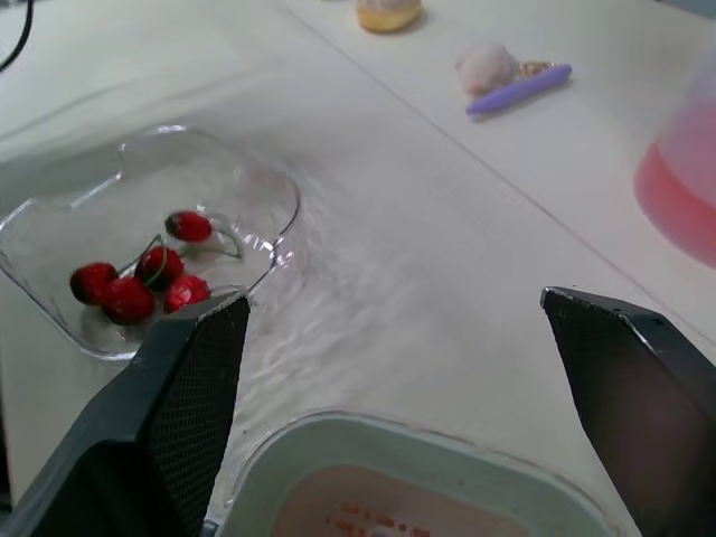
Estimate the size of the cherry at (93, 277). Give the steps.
Real size ≈ 2.9 cm
Edge pixels: (78, 299), (104, 262)
Size in the image = √((104 − 78)² + (299 − 262)²) = 45 px
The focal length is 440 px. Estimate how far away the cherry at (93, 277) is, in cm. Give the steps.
Depth = focal length × real size ÷ size in the image = 440 × 2.9 ÷ 45 = 28.4 cm
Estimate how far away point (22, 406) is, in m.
0.27
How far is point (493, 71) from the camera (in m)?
0.42
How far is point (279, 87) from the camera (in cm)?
46.3
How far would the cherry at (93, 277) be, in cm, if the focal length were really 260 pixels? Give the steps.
Depth = focal length × real size ÷ size in the image = 260 × 2.9 ÷ 45 = 16.8 cm
